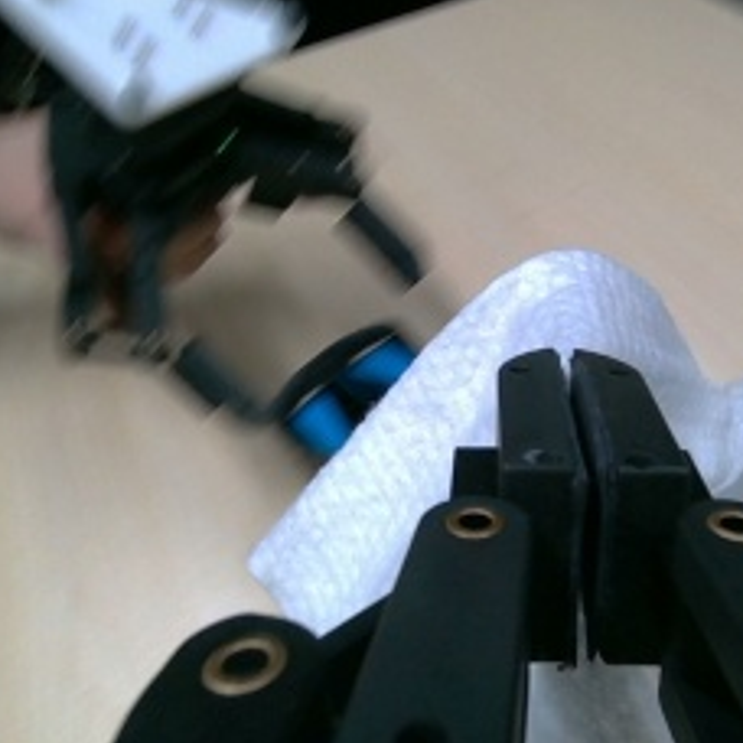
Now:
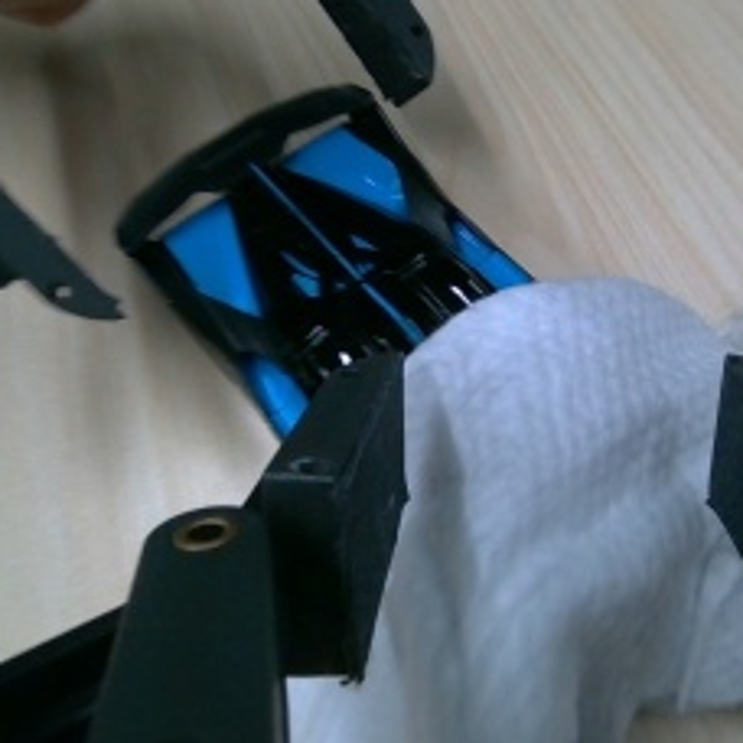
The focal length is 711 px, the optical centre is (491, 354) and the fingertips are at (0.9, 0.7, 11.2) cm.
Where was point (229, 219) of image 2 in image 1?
[333, 400]
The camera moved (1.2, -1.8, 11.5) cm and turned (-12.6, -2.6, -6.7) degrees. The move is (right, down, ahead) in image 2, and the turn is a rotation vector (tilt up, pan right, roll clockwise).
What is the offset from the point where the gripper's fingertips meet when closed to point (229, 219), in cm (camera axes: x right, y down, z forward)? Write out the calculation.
In image 1: (333, 400)
Lens distortion: small
Corrected for the turn = (333, 400) rotated by (12.6, 2.6, 6.7) degrees = (370, 226)
Disparity in x = 370 - 229 = 141 px
Pixels from centre = 370 - 491 = -121 px
Depth = (focal length · move right - pixels from centre · move ahead) / disparity = (711 · 1.2 - (-121) · 11.5) / 141 = (853.2 - (-1391.5)) / 141 = 2244.7 / 141 = 15.9 cm
Right of the camera = (x - centre x) · depth / focal length = (229 - 491) · 15.9 / 711 = -5.9 cm
Down from the camera = (y - centre y) · depth / focal length = (219 - 354) · 15.9 / 711 = -3.0 cm
From the fingertips = (right, down, depth) - fingertips = (-5.9, -3.0, 15.9) - (0.9, 0.7, 11.2) = (-6.8, -3.7, 4.7) cm
Is that point where the fingertips would close? no
